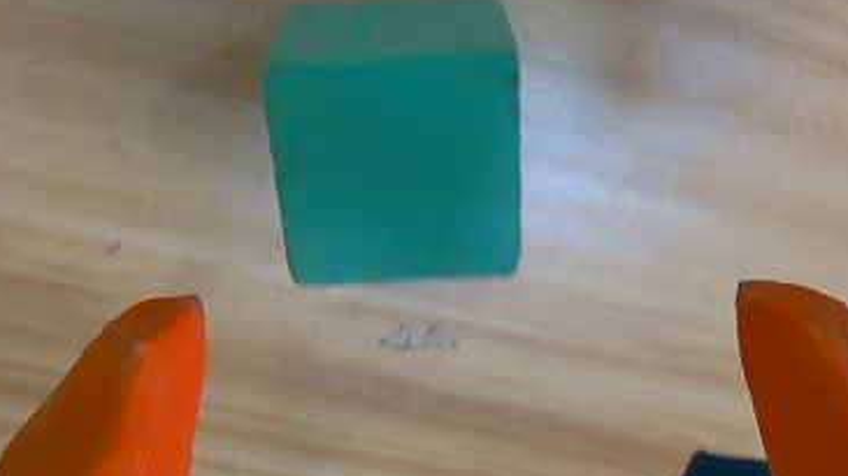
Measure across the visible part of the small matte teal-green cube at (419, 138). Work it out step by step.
Actual span: about 4.0 cm
Endpoints: (270, 148), (518, 133)
Apparent span = sqrt((518 - 270)^2 + (148 - 133)^2) = 248 px
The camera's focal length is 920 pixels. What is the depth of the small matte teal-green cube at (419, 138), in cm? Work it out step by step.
Depth = focal length * actual span / apparent span = 920 * 4.0 / 248 = 14.8 cm
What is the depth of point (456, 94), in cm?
14.3
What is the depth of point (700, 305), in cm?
21.0
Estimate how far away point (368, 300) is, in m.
0.209
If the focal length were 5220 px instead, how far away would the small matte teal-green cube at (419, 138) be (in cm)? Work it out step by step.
Depth = focal length * actual span / apparent span = 5220 * 4.0 / 248 = 84.2 cm
